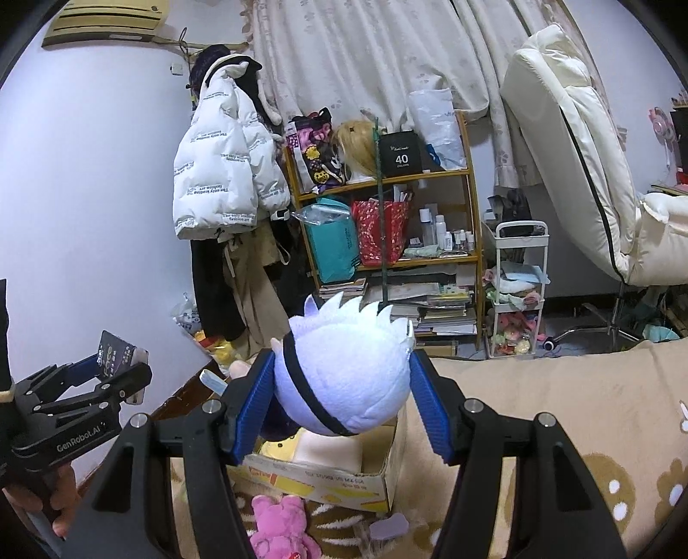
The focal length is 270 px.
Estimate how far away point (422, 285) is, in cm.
106.4
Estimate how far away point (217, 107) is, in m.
0.710
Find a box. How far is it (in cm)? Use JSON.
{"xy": [369, 489], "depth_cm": 19.1}
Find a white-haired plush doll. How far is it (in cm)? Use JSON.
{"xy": [342, 375], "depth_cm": 10.0}
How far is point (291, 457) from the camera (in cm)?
28.1
